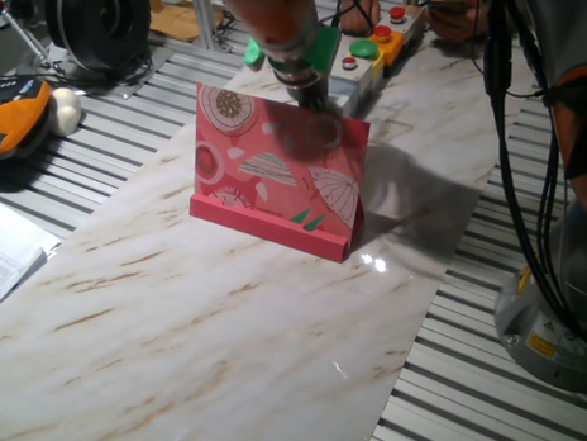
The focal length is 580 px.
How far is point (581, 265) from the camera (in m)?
0.672
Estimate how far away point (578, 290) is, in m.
0.677
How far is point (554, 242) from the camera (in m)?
0.701
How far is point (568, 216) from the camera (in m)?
0.699
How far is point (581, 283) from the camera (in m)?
0.672
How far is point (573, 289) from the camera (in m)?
0.681
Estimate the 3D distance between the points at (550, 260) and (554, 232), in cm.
3.4
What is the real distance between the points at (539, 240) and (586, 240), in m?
0.065
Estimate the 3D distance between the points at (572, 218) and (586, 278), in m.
0.074
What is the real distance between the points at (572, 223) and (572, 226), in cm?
0.3
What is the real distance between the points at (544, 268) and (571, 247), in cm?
4.4
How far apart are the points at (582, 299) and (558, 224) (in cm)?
9.3
